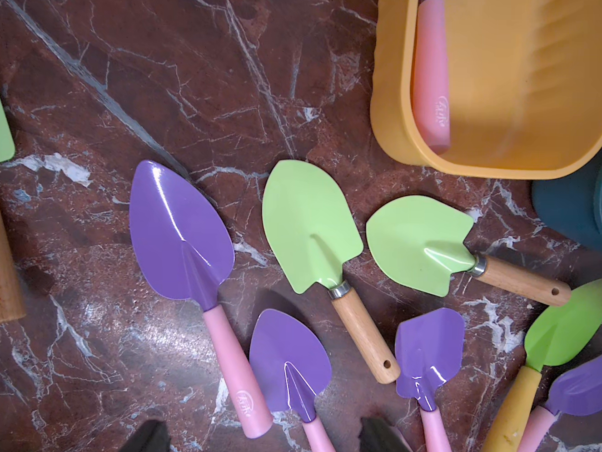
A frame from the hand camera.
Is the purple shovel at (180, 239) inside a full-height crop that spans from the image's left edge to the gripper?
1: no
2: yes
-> 2
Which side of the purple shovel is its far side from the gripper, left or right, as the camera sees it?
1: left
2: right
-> 1
